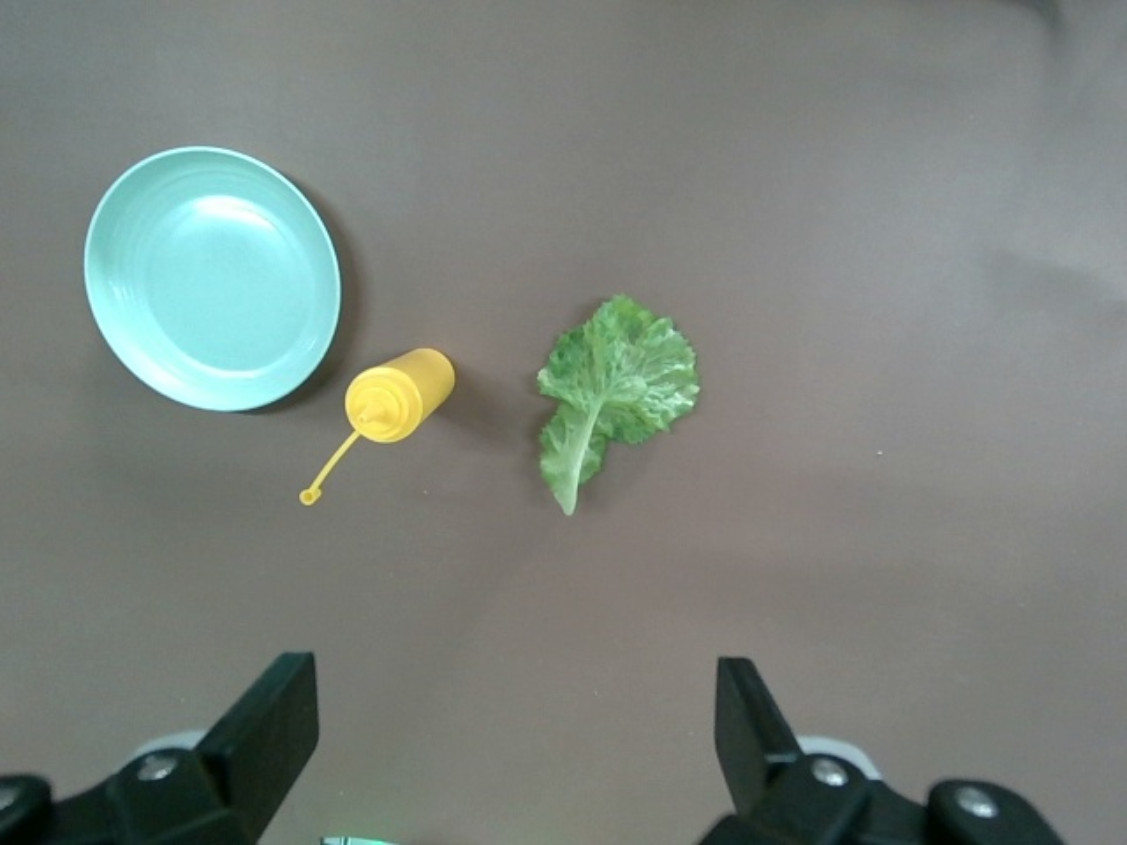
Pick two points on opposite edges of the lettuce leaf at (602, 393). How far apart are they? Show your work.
Physical span: about 14.1 cm
Opposite edges: (541, 447), (675, 330)
Span in the image = sqrt((675 - 541)^2 + (447 - 330)^2) = 178 px
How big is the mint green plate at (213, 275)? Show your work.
Physical span: about 20.0 cm
Opposite edges: (213, 148), (213, 411)
Span in the image = 411 - 148 = 263 px
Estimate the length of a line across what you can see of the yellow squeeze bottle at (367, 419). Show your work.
Physical span: about 3.8 cm
Opposite edges: (347, 390), (383, 442)
Span in the image = sqrt((383 - 347)^2 + (442 - 390)^2) = 63 px
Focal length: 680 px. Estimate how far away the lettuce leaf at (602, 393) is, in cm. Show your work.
Distance = focal length * physical span / span in the image = 680 * 14.1 / 178 = 53.9 cm
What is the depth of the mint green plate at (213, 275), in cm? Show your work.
Distance = focal length * physical span / span in the image = 680 * 20.0 / 263 = 51.7 cm
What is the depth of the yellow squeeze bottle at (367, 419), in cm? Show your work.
Distance = focal length * physical span / span in the image = 680 * 3.8 / 63 = 41.0 cm
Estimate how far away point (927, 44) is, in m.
0.499
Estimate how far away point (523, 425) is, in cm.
56.5
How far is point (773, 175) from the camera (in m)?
0.520
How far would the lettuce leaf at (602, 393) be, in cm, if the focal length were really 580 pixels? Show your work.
Distance = focal length * physical span / span in the image = 580 * 14.1 / 178 = 45.9 cm
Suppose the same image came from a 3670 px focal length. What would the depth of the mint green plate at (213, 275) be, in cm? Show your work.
Distance = focal length * physical span / span in the image = 3670 * 20.0 / 263 = 279.1 cm
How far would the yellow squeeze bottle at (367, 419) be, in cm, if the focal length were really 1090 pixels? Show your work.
Distance = focal length * physical span / span in the image = 1090 * 3.8 / 63 = 65.7 cm
